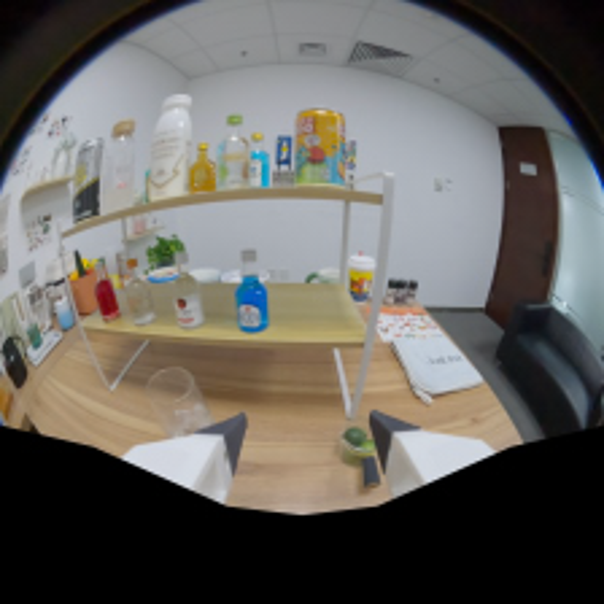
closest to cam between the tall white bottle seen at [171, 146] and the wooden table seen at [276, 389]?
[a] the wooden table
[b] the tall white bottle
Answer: [b]
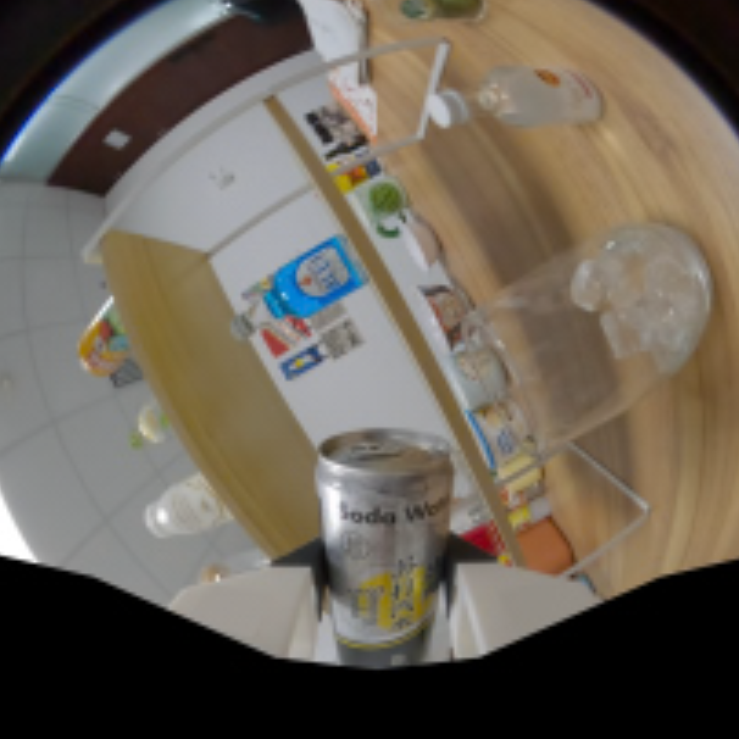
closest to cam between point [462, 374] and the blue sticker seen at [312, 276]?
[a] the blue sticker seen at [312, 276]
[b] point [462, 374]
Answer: [a]
